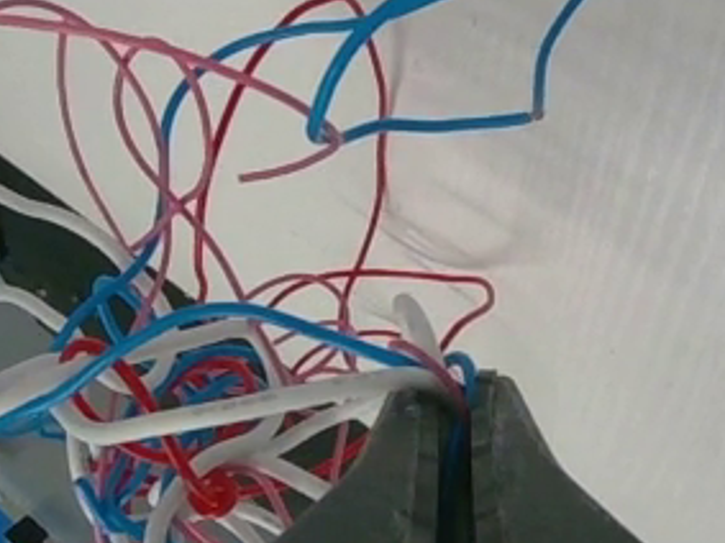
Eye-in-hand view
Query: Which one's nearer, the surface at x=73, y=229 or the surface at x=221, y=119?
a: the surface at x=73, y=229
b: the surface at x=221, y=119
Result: b: the surface at x=221, y=119
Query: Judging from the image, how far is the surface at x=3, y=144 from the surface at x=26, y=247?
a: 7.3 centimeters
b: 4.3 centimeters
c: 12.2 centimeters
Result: a: 7.3 centimeters
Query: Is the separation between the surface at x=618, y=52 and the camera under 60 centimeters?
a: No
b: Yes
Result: b: Yes
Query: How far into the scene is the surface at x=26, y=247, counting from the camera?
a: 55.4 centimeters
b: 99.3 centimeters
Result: a: 55.4 centimeters
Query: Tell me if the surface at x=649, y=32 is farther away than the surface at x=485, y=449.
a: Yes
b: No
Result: a: Yes
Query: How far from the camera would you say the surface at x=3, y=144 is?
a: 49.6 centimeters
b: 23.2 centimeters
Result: a: 49.6 centimeters
